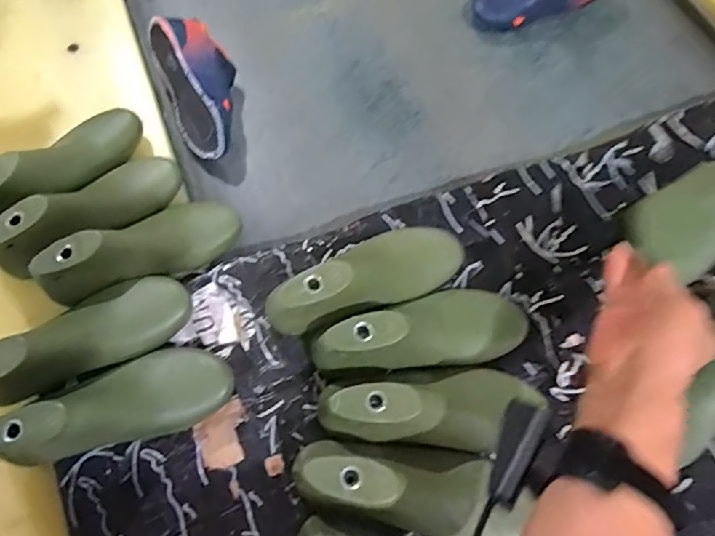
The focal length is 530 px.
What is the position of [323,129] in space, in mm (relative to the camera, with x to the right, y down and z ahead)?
(-46, -181, 679)

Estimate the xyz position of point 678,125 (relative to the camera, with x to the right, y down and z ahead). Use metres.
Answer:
(0.377, -0.170, 0.659)

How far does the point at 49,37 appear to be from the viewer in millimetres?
627

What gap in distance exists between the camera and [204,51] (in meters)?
0.615

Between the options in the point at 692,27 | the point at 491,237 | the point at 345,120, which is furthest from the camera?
the point at 692,27

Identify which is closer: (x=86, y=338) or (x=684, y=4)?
(x=86, y=338)

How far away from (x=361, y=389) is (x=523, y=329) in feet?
0.580

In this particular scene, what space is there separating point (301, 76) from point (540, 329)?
43.9 centimetres

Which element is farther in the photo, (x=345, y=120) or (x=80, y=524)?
(x=345, y=120)

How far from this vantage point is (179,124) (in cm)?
61.6

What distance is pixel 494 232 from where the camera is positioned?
58.2 centimetres

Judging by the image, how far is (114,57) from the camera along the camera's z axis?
654 millimetres

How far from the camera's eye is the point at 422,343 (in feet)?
1.578

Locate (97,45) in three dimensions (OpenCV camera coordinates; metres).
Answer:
(-0.342, -0.293, 0.649)

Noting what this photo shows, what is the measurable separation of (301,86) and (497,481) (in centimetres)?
53.5

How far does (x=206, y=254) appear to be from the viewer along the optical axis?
51.7 centimetres

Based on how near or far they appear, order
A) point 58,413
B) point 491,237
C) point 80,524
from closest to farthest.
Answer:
point 58,413 < point 80,524 < point 491,237

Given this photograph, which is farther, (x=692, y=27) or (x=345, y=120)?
(x=692, y=27)

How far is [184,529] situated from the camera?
44.7 centimetres

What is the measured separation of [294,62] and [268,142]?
13.5cm

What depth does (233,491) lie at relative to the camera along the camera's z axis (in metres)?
0.462

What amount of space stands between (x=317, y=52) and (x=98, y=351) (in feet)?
1.611

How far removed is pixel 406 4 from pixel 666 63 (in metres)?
0.372
